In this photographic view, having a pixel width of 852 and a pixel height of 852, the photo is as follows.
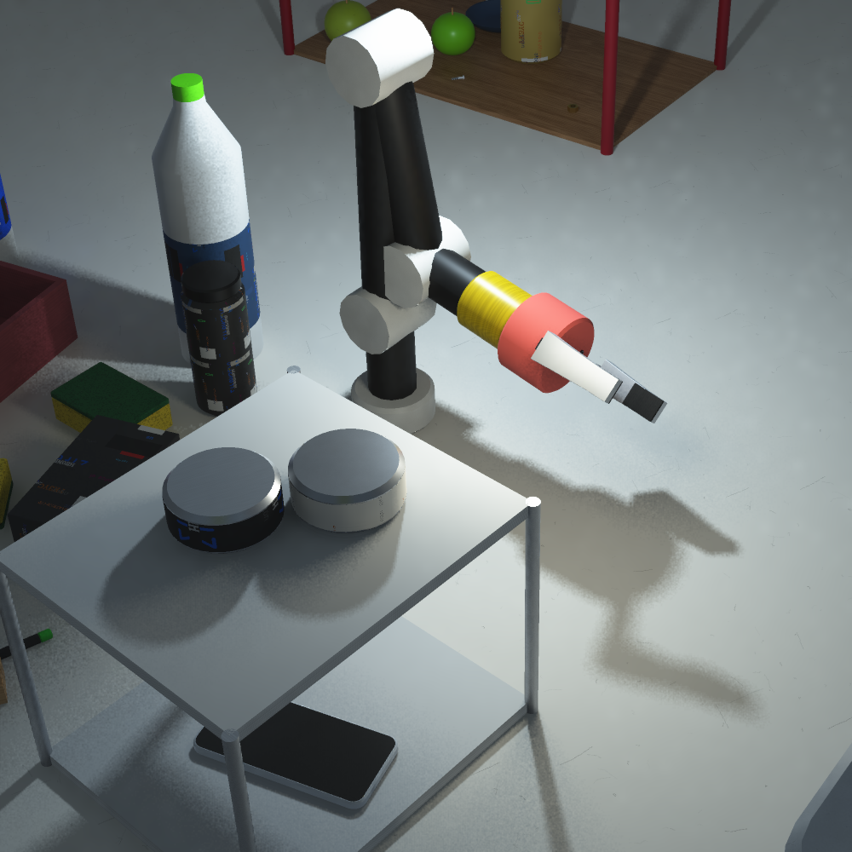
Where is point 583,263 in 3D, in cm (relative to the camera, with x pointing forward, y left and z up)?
(184.2, -17.9, 18.5)

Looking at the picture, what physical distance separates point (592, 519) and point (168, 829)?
495 mm

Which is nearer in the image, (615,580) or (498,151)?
(615,580)

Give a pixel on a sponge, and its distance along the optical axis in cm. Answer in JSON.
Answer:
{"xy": [109, 400], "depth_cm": 160.9}

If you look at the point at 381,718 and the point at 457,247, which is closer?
the point at 381,718

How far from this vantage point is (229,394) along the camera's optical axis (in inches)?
63.55

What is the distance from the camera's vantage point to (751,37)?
229.5 cm

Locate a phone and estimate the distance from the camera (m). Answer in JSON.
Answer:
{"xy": [312, 754], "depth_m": 1.260}

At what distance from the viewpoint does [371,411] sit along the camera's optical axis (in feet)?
5.201

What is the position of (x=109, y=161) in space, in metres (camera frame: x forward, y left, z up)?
(2.071, 0.405, 0.338)

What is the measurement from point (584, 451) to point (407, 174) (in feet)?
1.093

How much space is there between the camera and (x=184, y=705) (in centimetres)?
104.0

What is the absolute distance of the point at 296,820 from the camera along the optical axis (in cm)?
122.0

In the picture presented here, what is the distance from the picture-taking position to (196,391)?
5.351 ft

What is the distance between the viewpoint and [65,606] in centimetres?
110.9

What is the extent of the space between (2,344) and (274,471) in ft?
1.948

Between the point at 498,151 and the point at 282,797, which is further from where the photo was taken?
the point at 498,151

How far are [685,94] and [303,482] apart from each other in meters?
1.205

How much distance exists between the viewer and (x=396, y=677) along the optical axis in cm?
133.2
